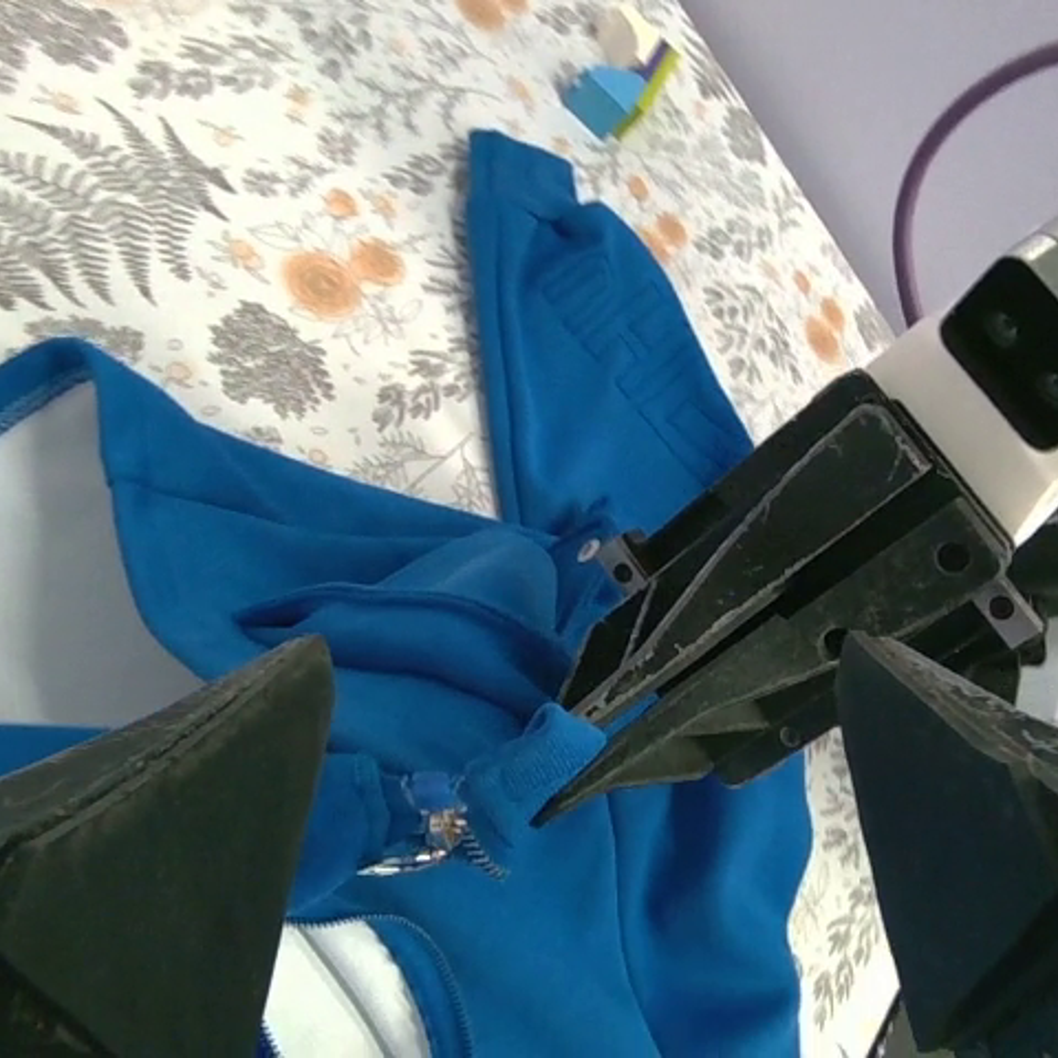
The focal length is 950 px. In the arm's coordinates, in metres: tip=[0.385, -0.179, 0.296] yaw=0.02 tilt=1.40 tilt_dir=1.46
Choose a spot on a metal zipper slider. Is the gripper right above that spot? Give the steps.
Metal zipper slider: at (437, 827)
Spot straight below the gripper: (159, 872)
Error right in the picture ≈ 0.009 m
Error up in the picture ≈ -0.015 m (as if seen from straight overhead; perspective puts the point's pixel above the landing spot)
Picture right, in the arm's axes = (cos(yaw), sin(yaw)) = (cos(0.02), sin(0.02)) = (1.000, 0.020)
Picture up, in the arm's axes = (-sin(yaw), cos(yaw)) = (-0.020, 1.000)
Move = error right · picture right + error up · picture up = 0.009 · (1.000, 0.020) + (-0.015) · (-0.020, 1.000) = (0.009, -0.015) m
Goal = tip + move = (0.385, -0.179) + (0.009, -0.015) = (0.394, -0.194) m
Length of the move = √(0.009² + (-0.015)²) = 0.017 m
Lined up (within 0.02 m)? 0.017 < 0.02, so yes
